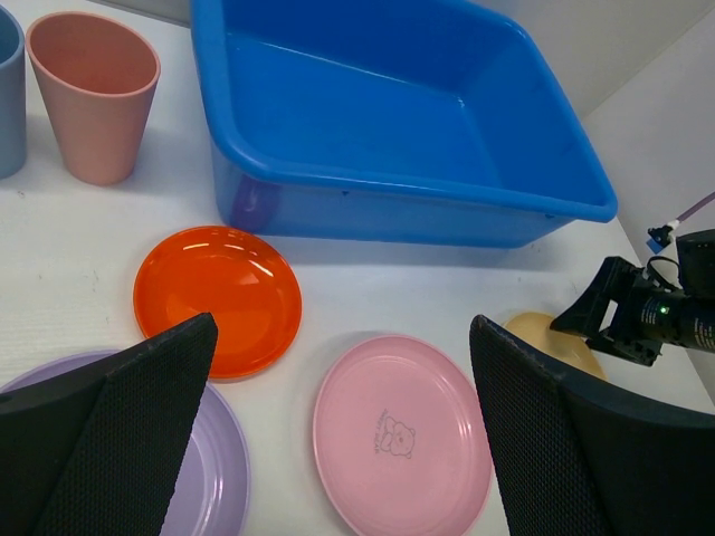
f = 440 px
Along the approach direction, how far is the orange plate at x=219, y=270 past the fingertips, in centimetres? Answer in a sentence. The axial distance from the jaws to the orange plate at x=219, y=270 is 18.6 cm.
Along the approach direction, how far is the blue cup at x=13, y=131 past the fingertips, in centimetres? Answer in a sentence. The axial distance from the jaws to the blue cup at x=13, y=131 is 22.1 cm.
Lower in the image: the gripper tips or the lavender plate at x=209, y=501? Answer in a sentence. The lavender plate at x=209, y=501 is lower in the image.
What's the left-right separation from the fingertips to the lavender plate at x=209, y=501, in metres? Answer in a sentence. Relative to the jaws, the side-to-side position of the lavender plate at x=209, y=501 is 0.109 m left.
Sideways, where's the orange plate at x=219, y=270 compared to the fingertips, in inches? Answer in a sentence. The off-center distance of the orange plate at x=219, y=270 from the gripper centerline is 5.0 in left.
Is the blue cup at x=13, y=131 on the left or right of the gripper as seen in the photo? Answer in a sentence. With the gripper as reference, the blue cup at x=13, y=131 sits to the left.
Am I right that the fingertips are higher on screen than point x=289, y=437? Yes.
